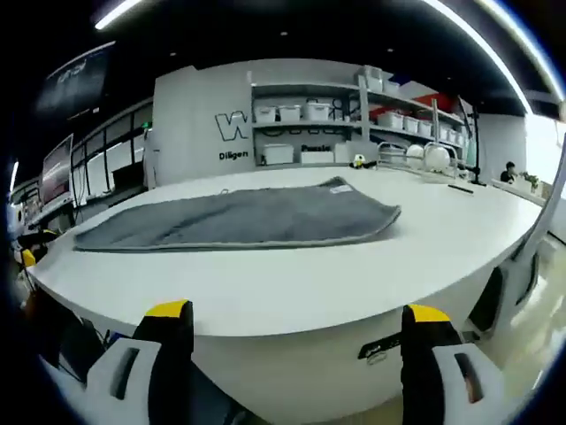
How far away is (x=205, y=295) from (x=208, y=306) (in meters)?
0.015

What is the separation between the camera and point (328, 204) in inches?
13.54

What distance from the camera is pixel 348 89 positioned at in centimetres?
208.4

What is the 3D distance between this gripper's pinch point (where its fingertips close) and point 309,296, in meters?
0.004

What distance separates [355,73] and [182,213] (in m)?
3.223

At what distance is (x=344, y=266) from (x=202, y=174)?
116.67 inches

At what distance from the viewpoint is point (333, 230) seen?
0.231 m

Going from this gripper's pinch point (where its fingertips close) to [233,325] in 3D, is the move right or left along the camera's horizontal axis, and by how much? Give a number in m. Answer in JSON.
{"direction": "left", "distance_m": 0.050}

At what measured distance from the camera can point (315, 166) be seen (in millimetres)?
2410

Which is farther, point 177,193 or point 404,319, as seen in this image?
point 177,193

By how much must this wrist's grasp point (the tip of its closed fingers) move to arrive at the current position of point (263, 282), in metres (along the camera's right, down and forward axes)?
(-0.036, -0.003, 0.021)

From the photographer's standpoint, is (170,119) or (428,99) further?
(428,99)

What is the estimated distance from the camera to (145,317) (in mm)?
64

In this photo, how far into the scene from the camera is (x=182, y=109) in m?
2.178

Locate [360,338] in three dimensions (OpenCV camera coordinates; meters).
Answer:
(0.048, 0.083, 0.107)

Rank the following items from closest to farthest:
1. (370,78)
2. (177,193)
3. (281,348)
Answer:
1. (281,348)
2. (177,193)
3. (370,78)

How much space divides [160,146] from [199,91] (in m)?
1.063

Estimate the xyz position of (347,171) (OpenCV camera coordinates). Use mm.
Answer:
(289, -261, 947)

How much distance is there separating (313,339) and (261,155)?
265.3 cm

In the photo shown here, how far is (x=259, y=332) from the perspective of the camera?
10.0 centimetres

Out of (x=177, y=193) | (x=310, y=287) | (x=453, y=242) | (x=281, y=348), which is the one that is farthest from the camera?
(x=177, y=193)

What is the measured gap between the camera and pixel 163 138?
87.12 inches

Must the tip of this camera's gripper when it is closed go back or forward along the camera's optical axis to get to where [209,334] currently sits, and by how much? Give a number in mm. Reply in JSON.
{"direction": "back", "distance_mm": 33}

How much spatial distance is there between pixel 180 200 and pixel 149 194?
60.4 cm

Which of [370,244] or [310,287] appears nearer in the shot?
[310,287]

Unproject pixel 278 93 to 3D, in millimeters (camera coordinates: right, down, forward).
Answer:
(-214, -1839, 2260)

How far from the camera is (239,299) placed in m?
0.130
